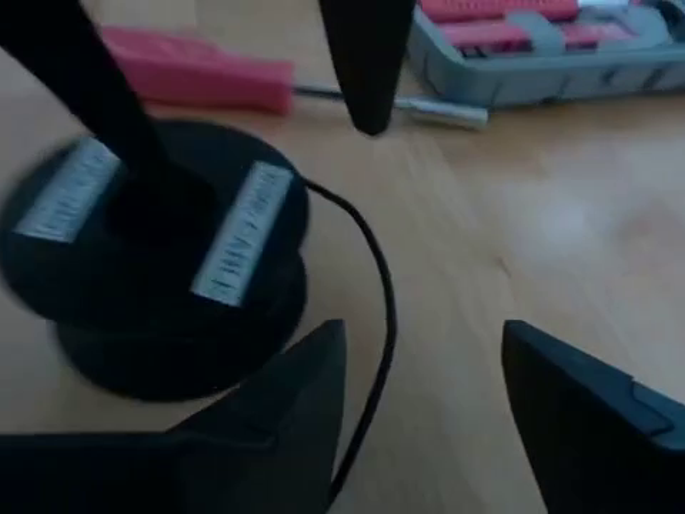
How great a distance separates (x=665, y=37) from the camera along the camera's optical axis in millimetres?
242

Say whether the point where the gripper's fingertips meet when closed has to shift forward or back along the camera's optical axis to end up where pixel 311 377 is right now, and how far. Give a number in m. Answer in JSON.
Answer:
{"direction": "back", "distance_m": 0.034}

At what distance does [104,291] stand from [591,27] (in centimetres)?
26.7

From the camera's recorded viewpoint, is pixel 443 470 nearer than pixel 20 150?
Yes

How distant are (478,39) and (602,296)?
0.13 meters

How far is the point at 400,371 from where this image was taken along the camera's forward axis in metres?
0.13

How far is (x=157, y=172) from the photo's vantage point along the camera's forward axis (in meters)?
0.10

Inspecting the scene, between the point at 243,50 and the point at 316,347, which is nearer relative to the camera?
the point at 316,347

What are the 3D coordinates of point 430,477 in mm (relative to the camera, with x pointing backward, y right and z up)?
(-110, 21, -53)

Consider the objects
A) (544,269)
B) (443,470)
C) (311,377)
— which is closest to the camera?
(311,377)

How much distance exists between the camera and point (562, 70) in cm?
19.5

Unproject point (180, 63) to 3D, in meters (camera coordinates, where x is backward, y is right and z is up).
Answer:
(-0.181, -0.061, 0.074)

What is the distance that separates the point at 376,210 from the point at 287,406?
4.26 inches

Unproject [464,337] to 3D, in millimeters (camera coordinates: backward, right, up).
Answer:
(-135, 36, -24)

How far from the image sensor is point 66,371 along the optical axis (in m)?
0.12

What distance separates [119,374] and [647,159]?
8.85 inches

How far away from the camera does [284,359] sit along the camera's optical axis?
8.3 cm

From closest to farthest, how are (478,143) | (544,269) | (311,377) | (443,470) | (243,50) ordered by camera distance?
(311,377), (443,470), (544,269), (478,143), (243,50)

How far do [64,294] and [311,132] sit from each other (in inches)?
4.67

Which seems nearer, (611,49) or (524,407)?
(524,407)

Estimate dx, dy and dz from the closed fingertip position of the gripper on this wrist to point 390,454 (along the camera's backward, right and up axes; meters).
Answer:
(-0.005, -0.007, -0.030)

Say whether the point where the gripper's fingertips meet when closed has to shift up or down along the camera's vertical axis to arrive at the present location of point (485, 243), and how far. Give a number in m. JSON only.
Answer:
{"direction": "up", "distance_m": 0.024}

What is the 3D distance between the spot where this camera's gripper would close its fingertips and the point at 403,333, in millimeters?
27

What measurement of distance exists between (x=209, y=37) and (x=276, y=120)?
0.07 meters

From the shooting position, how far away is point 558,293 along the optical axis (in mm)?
148

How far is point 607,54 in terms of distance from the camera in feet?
0.67

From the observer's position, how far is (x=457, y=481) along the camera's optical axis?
0.11 meters
